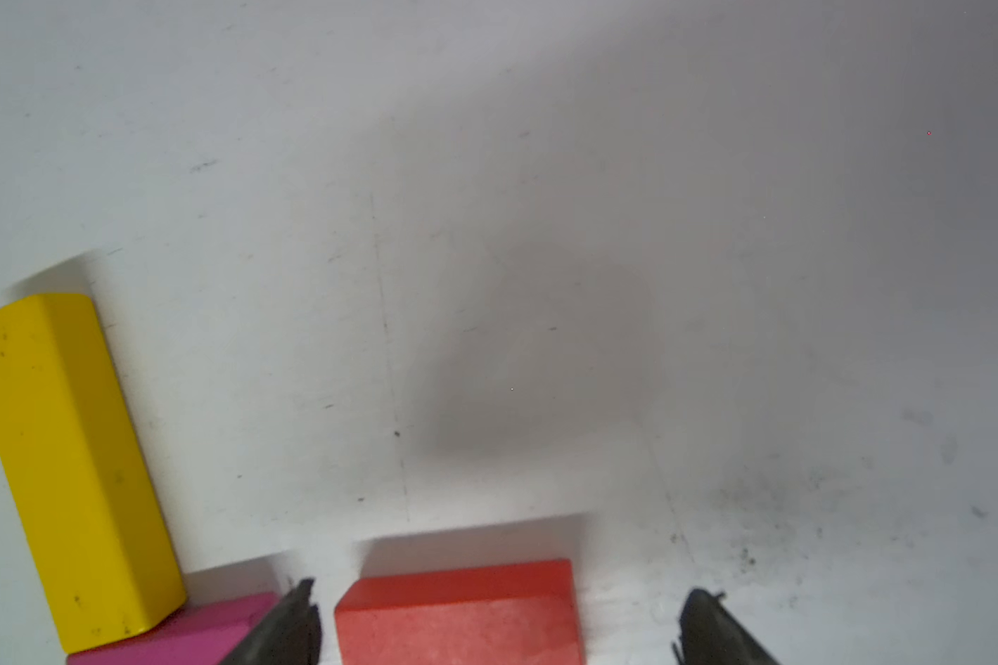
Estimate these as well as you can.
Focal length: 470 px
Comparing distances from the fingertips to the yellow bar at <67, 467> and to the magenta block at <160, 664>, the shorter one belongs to the magenta block.
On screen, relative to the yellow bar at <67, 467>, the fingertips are lower.
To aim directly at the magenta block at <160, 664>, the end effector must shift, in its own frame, down.
